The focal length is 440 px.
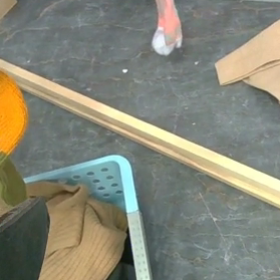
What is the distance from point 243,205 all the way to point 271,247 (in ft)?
0.177

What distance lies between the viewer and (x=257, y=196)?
17.48 inches

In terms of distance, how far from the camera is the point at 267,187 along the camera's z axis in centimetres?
41.2

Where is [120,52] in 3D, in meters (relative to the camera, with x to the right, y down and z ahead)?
(-0.025, -0.123, 0.623)

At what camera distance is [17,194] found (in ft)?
1.085

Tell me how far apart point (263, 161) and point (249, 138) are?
0.114ft

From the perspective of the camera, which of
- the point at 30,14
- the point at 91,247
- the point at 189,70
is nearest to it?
the point at 91,247

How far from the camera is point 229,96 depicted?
21.03 inches

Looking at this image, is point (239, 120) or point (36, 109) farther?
point (36, 109)

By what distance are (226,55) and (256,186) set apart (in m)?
0.202

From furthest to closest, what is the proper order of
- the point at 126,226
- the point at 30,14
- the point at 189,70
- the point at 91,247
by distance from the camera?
the point at 30,14 > the point at 189,70 > the point at 126,226 > the point at 91,247

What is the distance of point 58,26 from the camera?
69.1 cm

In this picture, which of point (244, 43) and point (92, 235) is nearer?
point (92, 235)

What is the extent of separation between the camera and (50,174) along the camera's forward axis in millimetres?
435

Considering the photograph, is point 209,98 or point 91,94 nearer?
point 209,98

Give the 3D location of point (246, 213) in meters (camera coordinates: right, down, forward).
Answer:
(0.113, 0.077, 0.447)

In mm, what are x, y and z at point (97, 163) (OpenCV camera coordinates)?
(-40, 23, 428)

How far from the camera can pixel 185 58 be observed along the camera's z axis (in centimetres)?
58.6

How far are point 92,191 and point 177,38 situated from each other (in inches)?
9.59

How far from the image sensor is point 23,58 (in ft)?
2.202

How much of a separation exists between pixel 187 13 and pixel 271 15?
0.396ft

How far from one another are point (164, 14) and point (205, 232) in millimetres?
277

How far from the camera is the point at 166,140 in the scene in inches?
18.46
